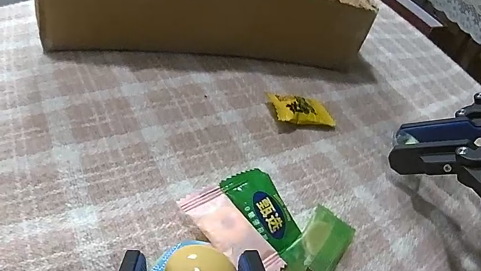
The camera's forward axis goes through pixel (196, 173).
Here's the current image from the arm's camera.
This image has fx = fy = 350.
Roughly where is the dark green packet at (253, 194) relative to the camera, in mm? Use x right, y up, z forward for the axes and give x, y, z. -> (28, -11, 158)
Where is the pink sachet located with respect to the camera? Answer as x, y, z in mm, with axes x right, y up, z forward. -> (12, -22, 144)
